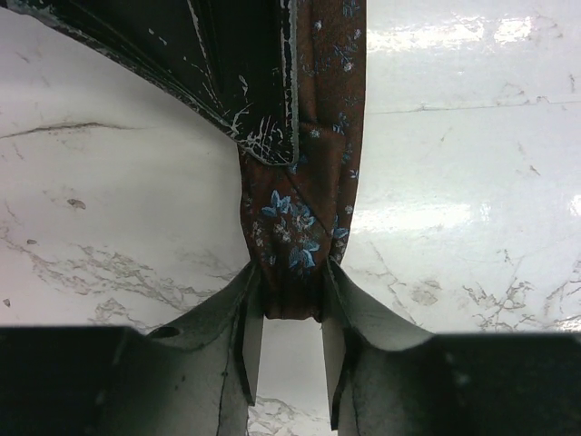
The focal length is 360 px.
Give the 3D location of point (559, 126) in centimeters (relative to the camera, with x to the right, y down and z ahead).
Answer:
(10.6, -3.7, 14.1)

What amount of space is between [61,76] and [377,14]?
122 mm

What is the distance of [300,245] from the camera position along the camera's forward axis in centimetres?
12.8

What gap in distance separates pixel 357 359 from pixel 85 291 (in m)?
0.144

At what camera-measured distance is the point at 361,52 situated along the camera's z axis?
128 millimetres

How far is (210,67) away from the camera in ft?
0.332

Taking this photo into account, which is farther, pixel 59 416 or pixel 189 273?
pixel 189 273

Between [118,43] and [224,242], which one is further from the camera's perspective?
[224,242]

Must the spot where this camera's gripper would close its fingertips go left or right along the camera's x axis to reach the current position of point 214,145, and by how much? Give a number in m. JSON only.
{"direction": "left", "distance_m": 0.031}

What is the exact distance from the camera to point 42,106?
0.453 ft

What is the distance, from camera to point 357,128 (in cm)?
13.5

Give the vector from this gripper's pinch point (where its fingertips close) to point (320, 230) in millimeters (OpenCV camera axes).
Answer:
(10, -15, -20)

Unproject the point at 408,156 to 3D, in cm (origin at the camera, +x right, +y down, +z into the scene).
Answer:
(4.5, -2.5, 14.4)

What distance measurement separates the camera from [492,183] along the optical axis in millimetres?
147

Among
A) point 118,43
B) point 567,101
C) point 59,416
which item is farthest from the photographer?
point 567,101

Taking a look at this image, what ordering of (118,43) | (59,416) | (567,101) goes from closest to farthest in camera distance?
(59,416)
(118,43)
(567,101)

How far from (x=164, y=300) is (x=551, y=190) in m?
0.173

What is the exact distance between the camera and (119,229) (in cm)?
15.1

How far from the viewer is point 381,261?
0.510 feet

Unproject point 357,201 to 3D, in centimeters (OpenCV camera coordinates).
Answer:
(2.5, -0.8, 14.9)

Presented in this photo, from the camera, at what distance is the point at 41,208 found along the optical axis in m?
0.149

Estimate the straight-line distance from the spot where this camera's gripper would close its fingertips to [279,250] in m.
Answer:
0.022

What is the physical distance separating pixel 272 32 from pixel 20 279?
152 millimetres

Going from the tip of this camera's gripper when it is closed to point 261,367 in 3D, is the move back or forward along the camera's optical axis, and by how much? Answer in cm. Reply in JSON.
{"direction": "forward", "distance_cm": 2.0}

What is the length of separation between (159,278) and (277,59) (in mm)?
106

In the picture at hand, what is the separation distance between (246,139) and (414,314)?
4.26 inches
